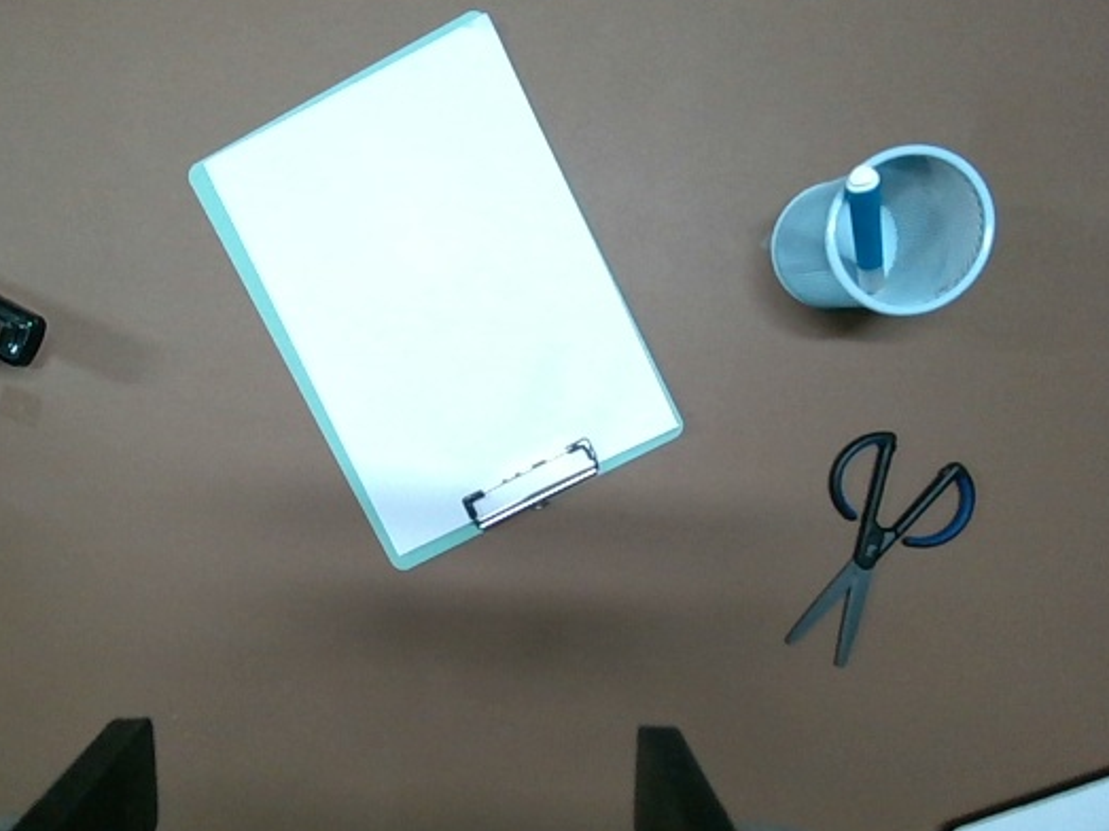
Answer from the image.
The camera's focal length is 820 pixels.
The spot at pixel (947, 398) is 0.0 cm above the work surface.
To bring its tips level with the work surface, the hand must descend 40.3 cm.
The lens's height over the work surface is 55.7 cm.
